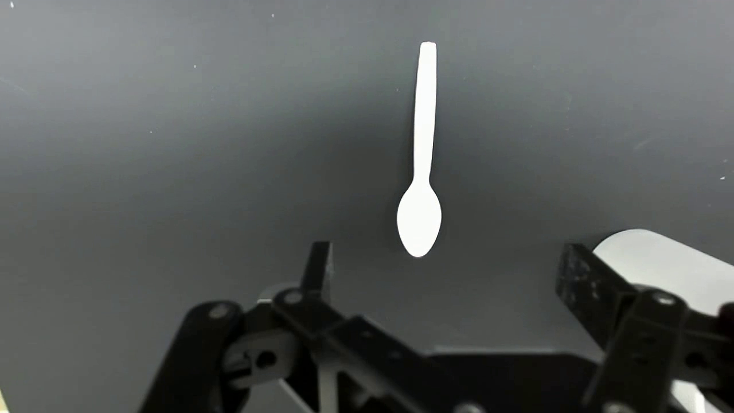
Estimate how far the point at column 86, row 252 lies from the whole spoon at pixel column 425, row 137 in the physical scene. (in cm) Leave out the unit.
26.5
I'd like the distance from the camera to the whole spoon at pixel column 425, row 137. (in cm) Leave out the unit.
29.2
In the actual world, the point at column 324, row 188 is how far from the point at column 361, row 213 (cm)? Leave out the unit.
3.3
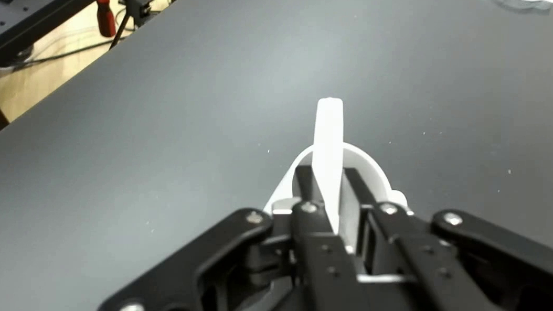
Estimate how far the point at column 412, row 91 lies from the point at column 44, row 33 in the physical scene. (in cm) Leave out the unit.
47.5
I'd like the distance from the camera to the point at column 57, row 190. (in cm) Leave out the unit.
35.1
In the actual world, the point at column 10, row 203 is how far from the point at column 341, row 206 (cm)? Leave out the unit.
31.7
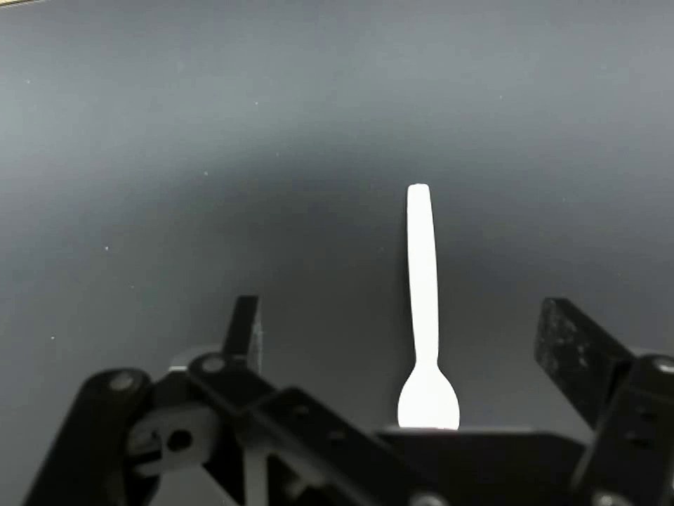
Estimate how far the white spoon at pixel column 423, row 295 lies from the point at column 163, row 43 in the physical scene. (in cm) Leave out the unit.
17.1
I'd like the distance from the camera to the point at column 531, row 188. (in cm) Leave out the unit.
25.9
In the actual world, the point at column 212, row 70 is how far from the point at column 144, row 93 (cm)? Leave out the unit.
3.3
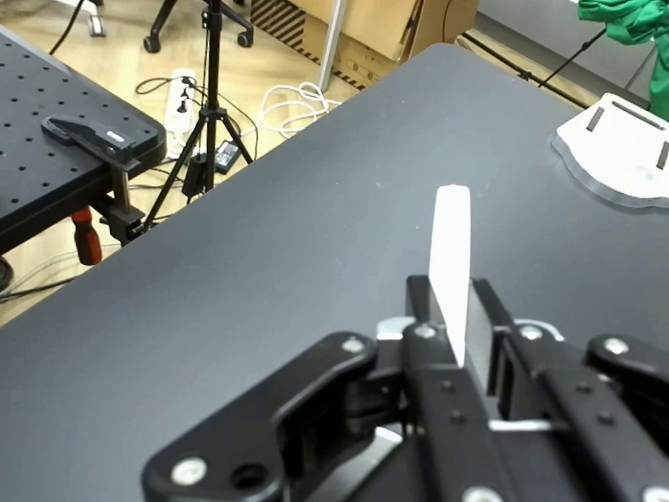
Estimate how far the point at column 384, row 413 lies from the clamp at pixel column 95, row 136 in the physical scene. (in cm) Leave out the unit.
46.8
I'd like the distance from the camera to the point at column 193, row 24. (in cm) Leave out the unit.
230.6
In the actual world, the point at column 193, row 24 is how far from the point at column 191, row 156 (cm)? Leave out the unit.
127.5
